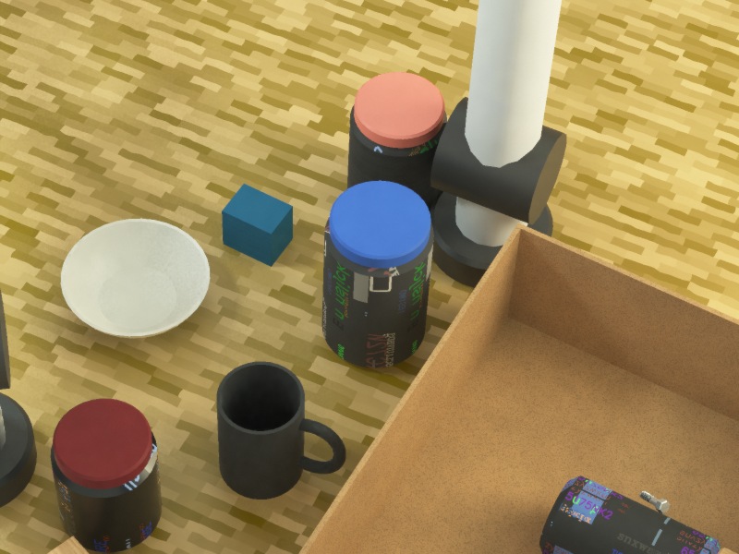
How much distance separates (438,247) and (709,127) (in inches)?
11.86

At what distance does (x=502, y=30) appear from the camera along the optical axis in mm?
1543

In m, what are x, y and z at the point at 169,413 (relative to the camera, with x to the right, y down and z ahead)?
(-0.160, 0.109, 1.668)

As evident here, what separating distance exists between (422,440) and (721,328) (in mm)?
249

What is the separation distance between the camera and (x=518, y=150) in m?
1.645

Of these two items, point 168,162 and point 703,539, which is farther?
point 168,162

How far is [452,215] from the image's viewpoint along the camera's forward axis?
175.7cm

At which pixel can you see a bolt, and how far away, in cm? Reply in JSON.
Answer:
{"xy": [658, 503], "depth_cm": 156.4}

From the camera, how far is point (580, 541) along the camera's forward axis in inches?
60.66

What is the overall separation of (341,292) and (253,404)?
112 millimetres

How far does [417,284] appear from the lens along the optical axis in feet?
5.338

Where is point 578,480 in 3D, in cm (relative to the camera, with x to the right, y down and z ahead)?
(15.7, 15.3, 156.4)

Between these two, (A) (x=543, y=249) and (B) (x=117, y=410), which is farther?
(A) (x=543, y=249)

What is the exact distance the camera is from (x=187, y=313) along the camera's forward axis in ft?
5.574

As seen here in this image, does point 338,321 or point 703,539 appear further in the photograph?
point 338,321

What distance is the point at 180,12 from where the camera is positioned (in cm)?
194.1

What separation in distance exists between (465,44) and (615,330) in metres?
0.379

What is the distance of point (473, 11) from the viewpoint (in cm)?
195.5
